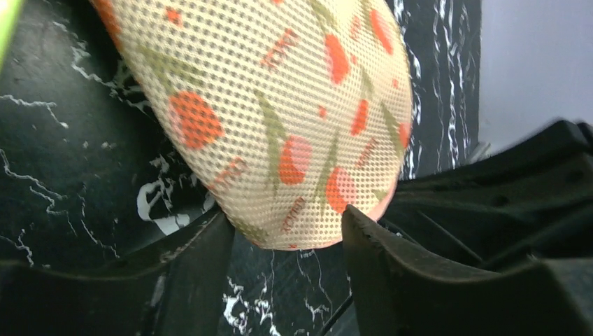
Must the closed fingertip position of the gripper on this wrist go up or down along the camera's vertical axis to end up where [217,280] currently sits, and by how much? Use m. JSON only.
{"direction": "down", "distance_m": 0.023}

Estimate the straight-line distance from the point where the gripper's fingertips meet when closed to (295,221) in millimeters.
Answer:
11

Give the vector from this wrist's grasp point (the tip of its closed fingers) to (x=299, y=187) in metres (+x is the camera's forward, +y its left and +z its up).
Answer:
(0.003, -0.006, 0.011)

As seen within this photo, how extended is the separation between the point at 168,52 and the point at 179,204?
0.309 ft

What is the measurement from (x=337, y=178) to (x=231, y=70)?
0.086 metres

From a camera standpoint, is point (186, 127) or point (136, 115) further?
point (136, 115)

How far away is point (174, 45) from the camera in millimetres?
105

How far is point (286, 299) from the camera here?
0.253 m

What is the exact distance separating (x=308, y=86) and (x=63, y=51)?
0.106 meters

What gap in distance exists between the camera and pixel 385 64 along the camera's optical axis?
18.3cm

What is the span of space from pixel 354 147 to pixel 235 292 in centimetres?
13.1

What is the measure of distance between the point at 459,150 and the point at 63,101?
511 millimetres

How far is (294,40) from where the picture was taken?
132 millimetres

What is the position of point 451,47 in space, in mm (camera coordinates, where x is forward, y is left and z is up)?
(395, -212, 162)

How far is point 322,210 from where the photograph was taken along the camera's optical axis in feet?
0.548

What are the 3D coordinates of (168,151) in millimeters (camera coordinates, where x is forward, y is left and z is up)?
(165, 67, 11)

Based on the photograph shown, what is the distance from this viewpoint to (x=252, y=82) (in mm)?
122

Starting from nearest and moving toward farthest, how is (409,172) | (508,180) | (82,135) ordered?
(82,135) → (508,180) → (409,172)

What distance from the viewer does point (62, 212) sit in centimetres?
13.6

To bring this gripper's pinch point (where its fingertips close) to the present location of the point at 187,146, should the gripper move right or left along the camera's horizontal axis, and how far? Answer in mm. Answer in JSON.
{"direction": "left", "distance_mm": 38}

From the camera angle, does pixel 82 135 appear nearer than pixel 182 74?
No

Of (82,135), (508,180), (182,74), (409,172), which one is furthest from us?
(409,172)

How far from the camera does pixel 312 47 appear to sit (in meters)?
0.140

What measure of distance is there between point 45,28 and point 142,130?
0.055 metres

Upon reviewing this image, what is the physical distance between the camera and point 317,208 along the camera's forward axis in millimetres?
165

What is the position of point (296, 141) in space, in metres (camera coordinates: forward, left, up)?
(0.142, -0.002, 0.014)

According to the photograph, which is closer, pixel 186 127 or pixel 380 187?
pixel 186 127
